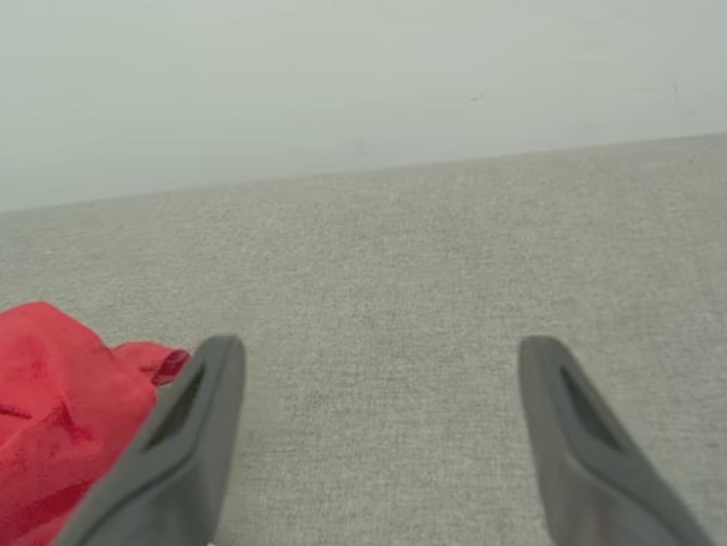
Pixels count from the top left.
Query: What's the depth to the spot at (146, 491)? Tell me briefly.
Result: It's about 0.077 m away.
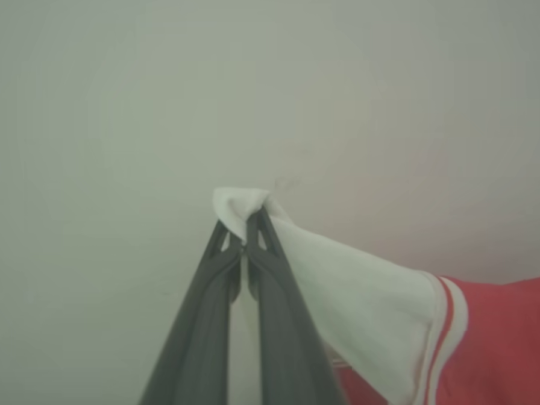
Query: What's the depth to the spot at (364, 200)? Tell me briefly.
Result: It's about 0.279 m away.
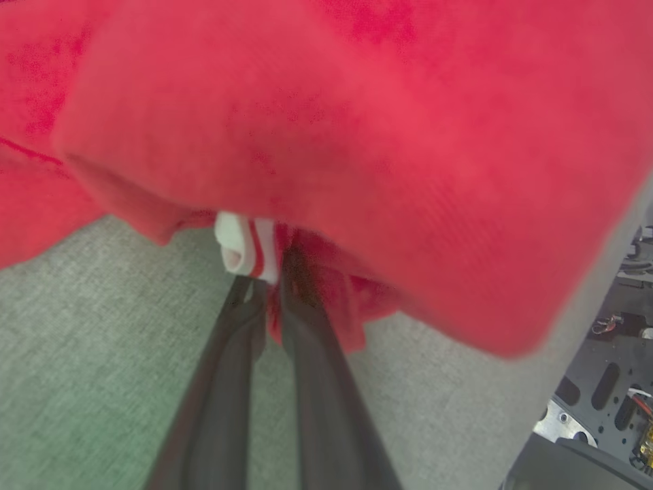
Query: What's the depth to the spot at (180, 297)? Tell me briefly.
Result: It's about 0.086 m away.
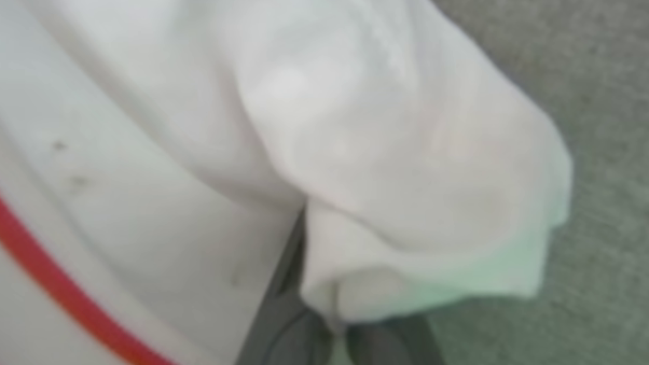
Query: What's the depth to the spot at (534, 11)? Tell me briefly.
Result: It's about 0.084 m away.
